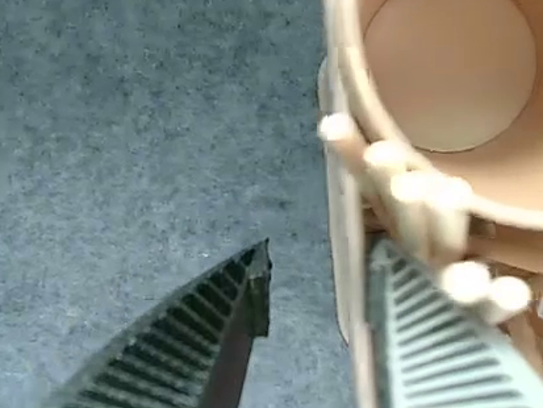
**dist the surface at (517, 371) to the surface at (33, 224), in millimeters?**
190 millimetres

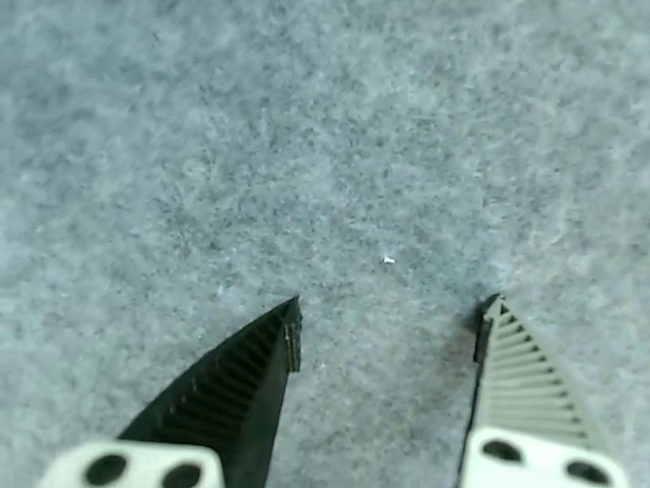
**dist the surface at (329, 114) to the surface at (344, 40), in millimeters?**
15 millimetres

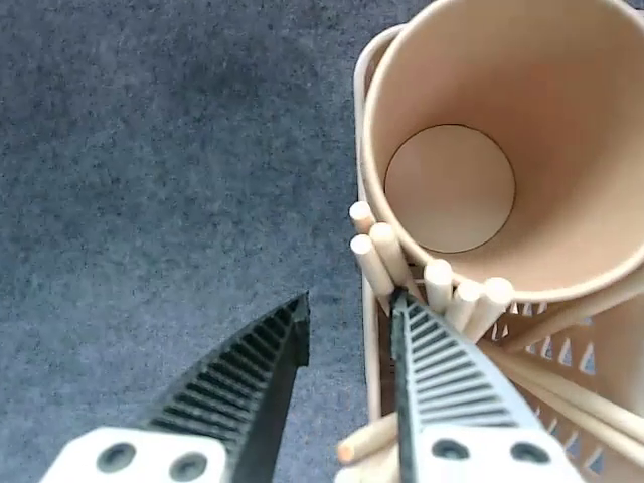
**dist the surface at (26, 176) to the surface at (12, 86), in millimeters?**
55 millimetres

